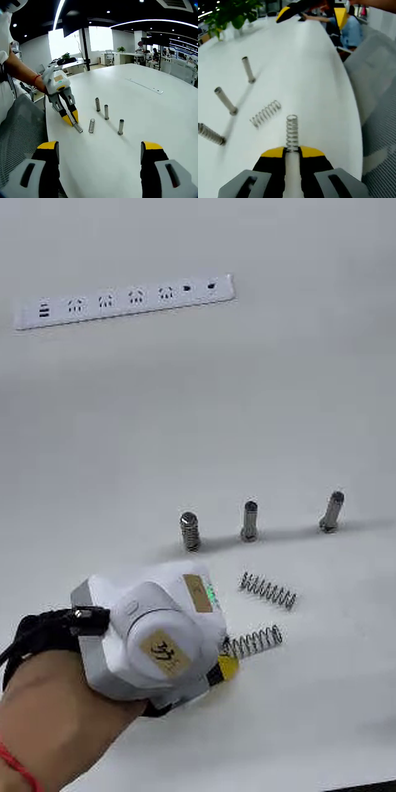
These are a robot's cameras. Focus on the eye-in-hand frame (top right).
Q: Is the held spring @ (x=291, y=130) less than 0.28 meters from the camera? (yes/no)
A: Yes
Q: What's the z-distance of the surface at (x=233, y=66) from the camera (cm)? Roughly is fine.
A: 23 centimeters
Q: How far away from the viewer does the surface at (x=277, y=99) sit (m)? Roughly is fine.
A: 0.17 meters
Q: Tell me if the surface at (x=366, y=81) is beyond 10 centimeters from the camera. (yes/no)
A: Yes
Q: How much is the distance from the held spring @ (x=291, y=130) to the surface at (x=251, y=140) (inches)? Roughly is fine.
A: 2 inches
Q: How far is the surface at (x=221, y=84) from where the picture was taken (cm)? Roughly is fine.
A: 18 centimeters
